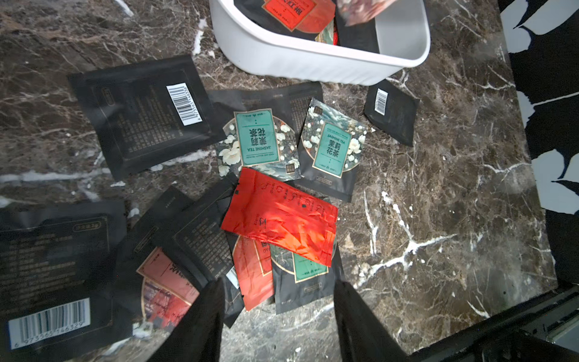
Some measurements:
shift to point the fingers at the black barcode sachet at (141,116) ... 113 millimeters left / 55 millimeters up
tool tip to the crumpled red sachet at (279,219) ... 81 millimeters
forward reach from the jaw tips to the black barcode sachet at (141,116) ... 101 millimeters
